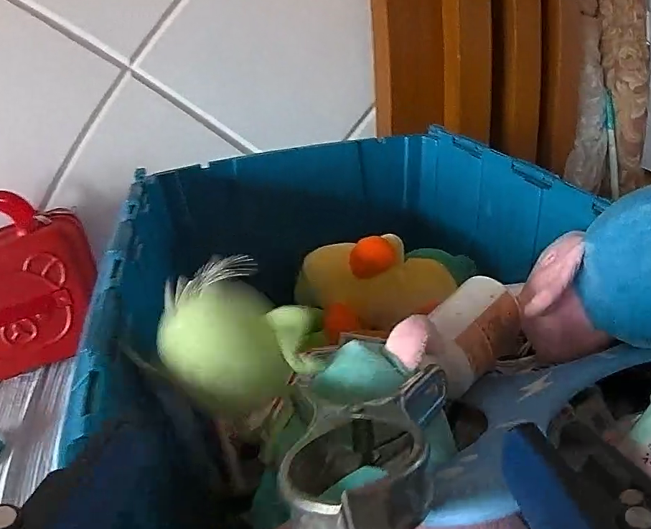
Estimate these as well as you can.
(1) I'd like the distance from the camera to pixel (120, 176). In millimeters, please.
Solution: ~726 mm
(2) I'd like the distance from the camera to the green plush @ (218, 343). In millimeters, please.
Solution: ~185 mm
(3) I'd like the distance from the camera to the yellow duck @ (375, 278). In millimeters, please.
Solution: ~413 mm
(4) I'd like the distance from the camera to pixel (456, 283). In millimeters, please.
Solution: ~446 mm
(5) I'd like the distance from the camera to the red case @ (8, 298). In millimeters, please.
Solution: ~554 mm
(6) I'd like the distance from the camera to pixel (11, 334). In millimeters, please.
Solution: ~572 mm
